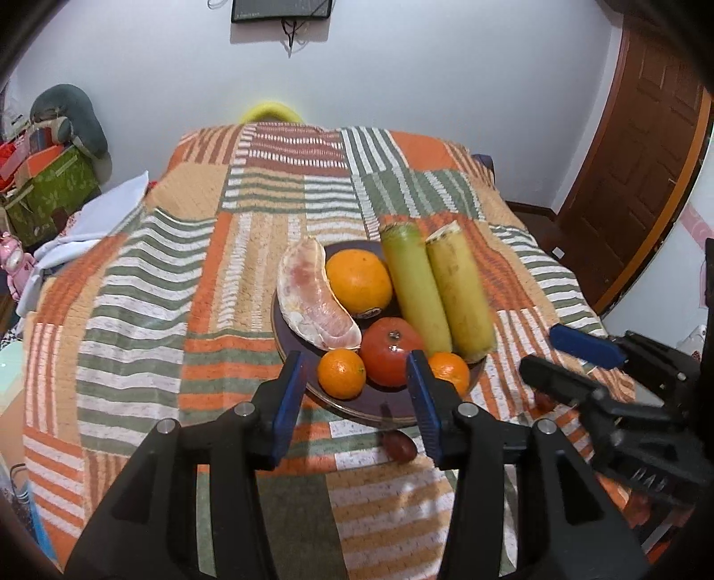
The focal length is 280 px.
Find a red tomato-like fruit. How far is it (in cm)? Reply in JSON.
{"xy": [390, 350], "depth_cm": 17.7}
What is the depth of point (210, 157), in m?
0.36
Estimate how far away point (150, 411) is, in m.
0.15
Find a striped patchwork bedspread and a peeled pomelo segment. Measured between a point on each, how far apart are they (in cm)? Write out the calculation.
Striped patchwork bedspread: at (178, 268), depth ≈ 24.6 cm
Peeled pomelo segment: at (310, 297), depth ≈ 20.9 cm
Gap across the image ≈ 15.7 cm
Depth gap = 24.6 - 20.9 = 3.7 cm
Straight-line distance = √(gap across the image² + depth gap²) = √(15.7² + 3.7²) = 16.1 cm
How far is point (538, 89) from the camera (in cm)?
102.3
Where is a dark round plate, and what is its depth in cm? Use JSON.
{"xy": [392, 404], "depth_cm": 18.2}
